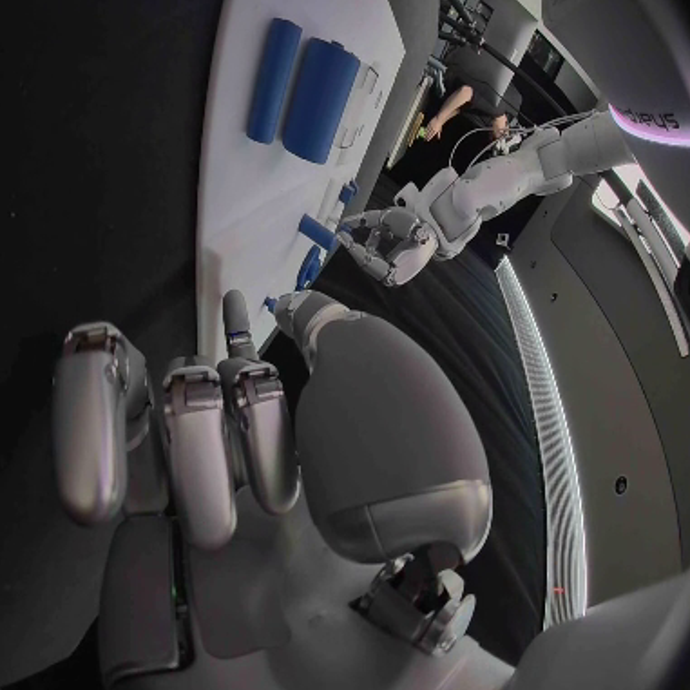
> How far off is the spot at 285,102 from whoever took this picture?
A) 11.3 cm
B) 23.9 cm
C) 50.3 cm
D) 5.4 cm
A
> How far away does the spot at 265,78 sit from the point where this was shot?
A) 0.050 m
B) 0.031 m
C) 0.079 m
C
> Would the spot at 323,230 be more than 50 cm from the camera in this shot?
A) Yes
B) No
B
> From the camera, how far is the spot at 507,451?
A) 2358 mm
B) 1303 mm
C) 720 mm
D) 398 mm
B
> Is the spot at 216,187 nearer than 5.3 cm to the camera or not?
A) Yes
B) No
B
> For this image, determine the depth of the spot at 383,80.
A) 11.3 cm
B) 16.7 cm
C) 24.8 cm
C
